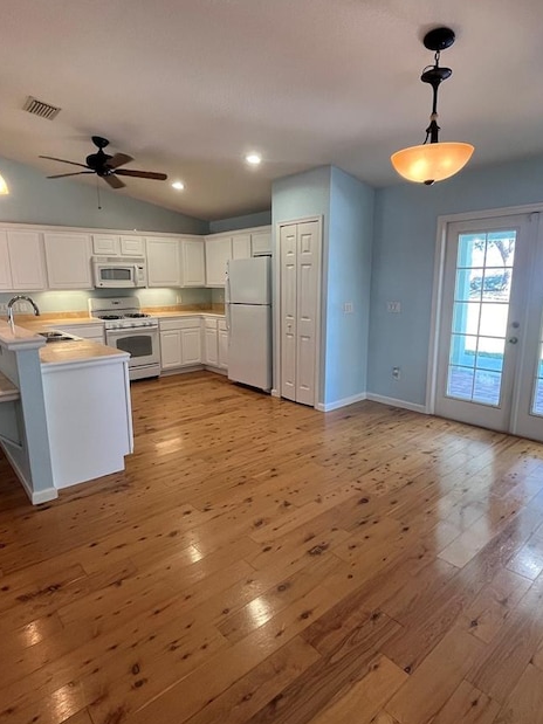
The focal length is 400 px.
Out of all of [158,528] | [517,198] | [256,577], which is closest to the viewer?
[256,577]

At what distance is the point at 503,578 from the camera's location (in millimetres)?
2020

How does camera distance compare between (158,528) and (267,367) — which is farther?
(267,367)

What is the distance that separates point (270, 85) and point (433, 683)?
3.37 metres

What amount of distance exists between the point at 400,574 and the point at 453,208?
3368mm

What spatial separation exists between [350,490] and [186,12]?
3024mm

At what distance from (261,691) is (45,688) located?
0.78 m

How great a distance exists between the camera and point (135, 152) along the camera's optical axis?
13.8 ft

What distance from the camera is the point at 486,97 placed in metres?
2.63

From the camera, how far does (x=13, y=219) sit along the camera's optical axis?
4889 millimetres

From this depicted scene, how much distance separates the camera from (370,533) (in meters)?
2.33

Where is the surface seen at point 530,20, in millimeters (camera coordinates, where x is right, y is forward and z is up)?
(1238, 1952, 1643)

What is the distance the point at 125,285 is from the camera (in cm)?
559

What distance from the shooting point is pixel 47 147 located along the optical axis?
4318 mm

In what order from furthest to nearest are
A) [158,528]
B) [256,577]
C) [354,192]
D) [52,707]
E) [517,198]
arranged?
[354,192] > [517,198] > [158,528] > [256,577] > [52,707]

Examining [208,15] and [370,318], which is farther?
[370,318]

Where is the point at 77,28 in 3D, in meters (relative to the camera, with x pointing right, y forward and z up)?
(-1.15, 2.31, 1.98)

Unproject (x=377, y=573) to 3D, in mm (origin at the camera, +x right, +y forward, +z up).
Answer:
(523, 2029, -1055)

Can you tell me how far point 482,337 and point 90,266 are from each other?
481cm

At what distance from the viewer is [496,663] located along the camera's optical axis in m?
1.58

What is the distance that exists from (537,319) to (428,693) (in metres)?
3.11

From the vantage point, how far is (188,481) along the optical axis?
2.91 m
